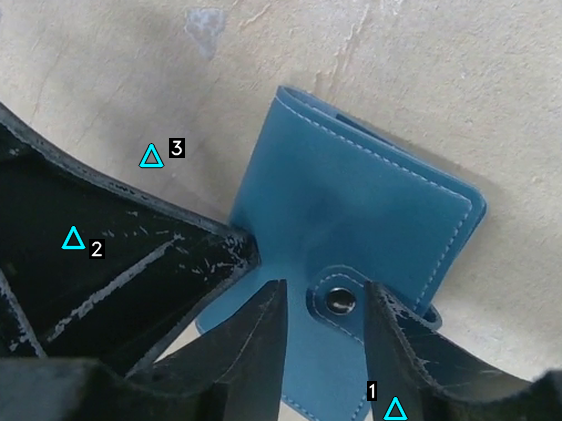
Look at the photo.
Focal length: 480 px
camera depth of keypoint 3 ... 0.200 m
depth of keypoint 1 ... 0.074 m
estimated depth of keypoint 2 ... 0.126 m
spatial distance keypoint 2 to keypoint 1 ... 0.090 m
